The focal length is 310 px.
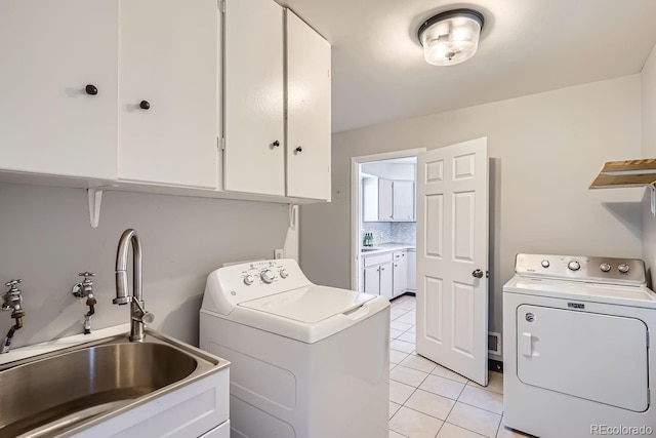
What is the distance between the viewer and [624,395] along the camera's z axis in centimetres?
164

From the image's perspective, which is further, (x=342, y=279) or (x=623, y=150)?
(x=342, y=279)

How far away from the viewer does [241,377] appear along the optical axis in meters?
1.30

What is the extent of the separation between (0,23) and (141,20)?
1.20ft

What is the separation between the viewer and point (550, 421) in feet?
5.96

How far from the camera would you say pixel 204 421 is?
3.06 feet

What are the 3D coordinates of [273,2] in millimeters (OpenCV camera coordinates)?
(-258, -1016, 1451)

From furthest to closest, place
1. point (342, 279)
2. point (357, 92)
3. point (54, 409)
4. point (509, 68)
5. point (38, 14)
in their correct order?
1. point (342, 279)
2. point (357, 92)
3. point (509, 68)
4. point (54, 409)
5. point (38, 14)

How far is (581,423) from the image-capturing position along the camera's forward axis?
1745mm

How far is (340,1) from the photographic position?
144 centimetres

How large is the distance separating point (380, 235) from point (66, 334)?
5.02 meters

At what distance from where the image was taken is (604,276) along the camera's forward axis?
2.04 m

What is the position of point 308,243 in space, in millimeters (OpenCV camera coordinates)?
(-243, 299, 3754)

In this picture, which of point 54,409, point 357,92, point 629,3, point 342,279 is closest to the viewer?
point 54,409

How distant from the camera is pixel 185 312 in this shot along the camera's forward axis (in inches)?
59.4

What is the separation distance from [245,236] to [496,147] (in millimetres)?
2207

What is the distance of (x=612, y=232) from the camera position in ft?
7.14

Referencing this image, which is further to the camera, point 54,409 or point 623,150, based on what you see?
point 623,150

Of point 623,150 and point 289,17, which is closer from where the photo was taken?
point 289,17

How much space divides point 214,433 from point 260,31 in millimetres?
1574

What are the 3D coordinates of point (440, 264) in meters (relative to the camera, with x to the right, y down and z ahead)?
(1.00, 0.40, 2.75)

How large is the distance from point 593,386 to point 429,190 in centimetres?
173

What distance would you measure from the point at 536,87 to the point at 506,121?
32 cm
